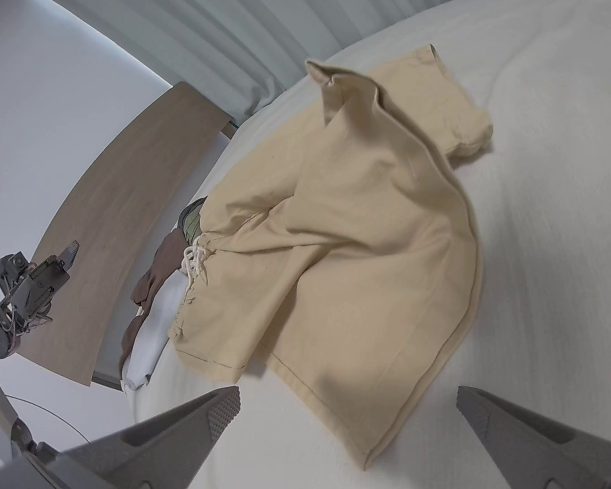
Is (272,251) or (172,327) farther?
(172,327)

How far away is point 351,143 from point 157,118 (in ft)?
4.512

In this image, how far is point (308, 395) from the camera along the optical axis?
0.135m

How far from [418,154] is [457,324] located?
3.12 inches

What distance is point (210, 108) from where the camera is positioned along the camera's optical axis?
127.2cm

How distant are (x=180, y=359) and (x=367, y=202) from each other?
0.315 m

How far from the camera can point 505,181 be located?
0.356ft

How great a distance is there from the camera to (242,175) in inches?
13.91

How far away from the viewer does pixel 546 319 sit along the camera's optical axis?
64 millimetres

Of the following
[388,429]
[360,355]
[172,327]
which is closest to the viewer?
[388,429]

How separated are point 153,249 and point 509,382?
116.7 cm

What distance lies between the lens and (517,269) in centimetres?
8.3

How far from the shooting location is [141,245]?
0.919 metres

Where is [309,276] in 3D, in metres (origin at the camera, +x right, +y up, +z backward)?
(0.003, -0.024, -0.179)

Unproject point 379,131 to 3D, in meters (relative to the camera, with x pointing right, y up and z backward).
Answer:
(0.034, 0.055, -0.104)

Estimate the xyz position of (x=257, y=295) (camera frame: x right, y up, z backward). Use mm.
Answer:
(-43, -44, -205)

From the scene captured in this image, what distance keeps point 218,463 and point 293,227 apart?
227 millimetres

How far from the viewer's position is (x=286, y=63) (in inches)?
41.48

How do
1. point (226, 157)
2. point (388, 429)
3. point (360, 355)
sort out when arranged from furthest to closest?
point (226, 157) → point (360, 355) → point (388, 429)

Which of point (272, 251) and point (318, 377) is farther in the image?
point (272, 251)

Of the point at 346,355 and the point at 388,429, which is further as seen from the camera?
the point at 346,355

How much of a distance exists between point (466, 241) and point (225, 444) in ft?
0.808

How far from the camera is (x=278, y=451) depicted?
12.6cm
